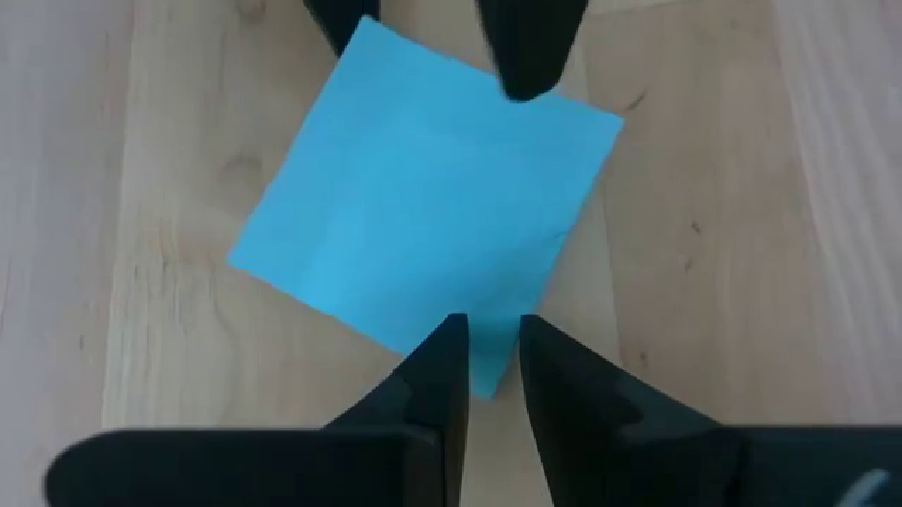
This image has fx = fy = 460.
Input: Does the extended centerline of the gripper come within 2 cm of the notepad? (yes/no)
Output: no
Input: How far back from the lens is the notepad?
Output: 10.9 cm
